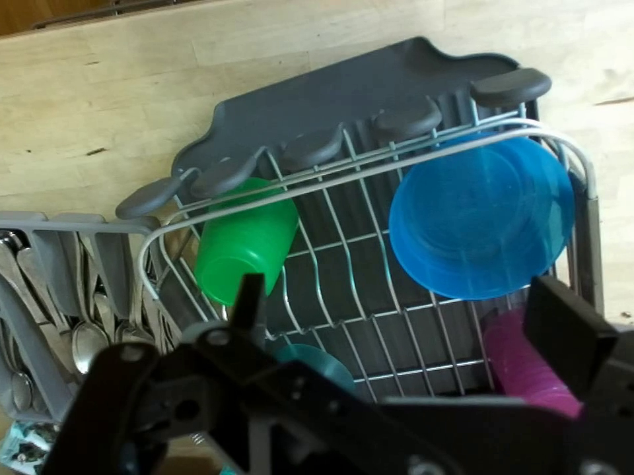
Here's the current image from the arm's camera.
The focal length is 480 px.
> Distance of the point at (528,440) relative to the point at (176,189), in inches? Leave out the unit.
12.4
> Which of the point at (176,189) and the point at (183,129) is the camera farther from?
point at (183,129)
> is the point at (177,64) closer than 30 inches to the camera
yes
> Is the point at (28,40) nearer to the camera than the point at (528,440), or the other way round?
point at (528,440)
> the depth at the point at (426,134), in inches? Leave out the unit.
14.1
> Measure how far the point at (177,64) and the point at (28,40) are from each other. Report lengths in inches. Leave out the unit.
4.9
